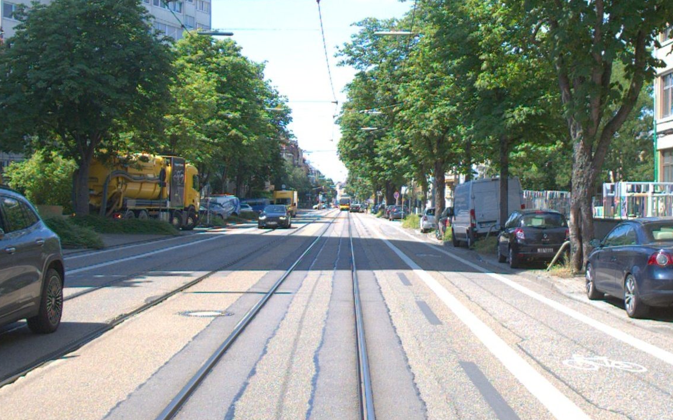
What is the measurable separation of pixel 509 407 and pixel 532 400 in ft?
1.31

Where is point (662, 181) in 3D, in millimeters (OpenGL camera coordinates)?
(18999, 1586, -54903)

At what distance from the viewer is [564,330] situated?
12.0m

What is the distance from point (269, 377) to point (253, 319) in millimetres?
4335

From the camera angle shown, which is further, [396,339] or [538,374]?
[396,339]

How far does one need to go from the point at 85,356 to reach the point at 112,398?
80.6 inches

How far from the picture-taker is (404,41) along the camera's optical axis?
48.4 metres

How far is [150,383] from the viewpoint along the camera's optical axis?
26.4ft

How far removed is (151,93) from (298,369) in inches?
1408

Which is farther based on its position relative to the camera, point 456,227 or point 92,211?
point 92,211

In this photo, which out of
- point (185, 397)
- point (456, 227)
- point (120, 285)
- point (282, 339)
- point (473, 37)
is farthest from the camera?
point (456, 227)

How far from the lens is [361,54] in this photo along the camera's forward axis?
52328 millimetres

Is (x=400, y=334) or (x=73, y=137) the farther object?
(x=73, y=137)

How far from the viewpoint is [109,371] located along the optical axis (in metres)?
8.64

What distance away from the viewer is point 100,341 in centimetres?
1040

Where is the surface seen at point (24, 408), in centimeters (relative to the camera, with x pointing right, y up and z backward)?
(-226, -137, -700)

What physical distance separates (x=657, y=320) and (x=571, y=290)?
4.56 metres

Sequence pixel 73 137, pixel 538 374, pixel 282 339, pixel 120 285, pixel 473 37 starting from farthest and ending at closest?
pixel 73 137
pixel 473 37
pixel 120 285
pixel 282 339
pixel 538 374

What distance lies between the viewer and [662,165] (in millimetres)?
54975

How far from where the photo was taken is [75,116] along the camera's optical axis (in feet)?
138

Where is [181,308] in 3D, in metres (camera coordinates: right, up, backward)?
(-2.18, -1.32, -13.51)

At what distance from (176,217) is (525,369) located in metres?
44.2

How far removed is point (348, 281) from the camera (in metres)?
18.5
